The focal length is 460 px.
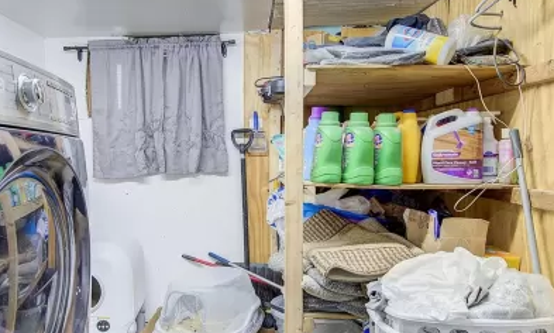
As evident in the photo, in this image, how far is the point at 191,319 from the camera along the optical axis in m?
2.46

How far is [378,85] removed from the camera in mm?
2067

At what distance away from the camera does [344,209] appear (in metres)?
2.34

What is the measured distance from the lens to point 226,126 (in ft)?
9.99

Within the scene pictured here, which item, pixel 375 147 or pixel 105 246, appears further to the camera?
pixel 105 246

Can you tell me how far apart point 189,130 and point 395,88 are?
1372 millimetres

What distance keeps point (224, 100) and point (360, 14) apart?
0.99 meters

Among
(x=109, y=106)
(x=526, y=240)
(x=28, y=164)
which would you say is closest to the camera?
(x=28, y=164)

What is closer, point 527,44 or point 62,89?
point 62,89

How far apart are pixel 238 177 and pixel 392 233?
3.95 ft

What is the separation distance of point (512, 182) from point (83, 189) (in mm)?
1529

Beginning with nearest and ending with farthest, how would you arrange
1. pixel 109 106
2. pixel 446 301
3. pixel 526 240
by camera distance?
1. pixel 446 301
2. pixel 526 240
3. pixel 109 106

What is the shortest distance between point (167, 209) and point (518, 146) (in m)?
2.11

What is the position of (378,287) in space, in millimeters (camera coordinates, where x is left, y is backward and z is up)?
(-314, -1481, -384)

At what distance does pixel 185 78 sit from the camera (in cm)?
294

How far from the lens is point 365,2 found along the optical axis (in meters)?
2.54

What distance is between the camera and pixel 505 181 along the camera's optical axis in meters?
1.80

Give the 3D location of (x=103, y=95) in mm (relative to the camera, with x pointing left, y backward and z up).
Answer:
(1150, -2906, 468)

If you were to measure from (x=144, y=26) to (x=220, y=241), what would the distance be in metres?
1.48

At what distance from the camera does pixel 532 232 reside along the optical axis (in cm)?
163

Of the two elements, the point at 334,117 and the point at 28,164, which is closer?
the point at 28,164

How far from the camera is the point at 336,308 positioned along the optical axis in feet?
6.16

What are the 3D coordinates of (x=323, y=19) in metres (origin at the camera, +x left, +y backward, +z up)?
(-0.27, -2.85, 0.90)
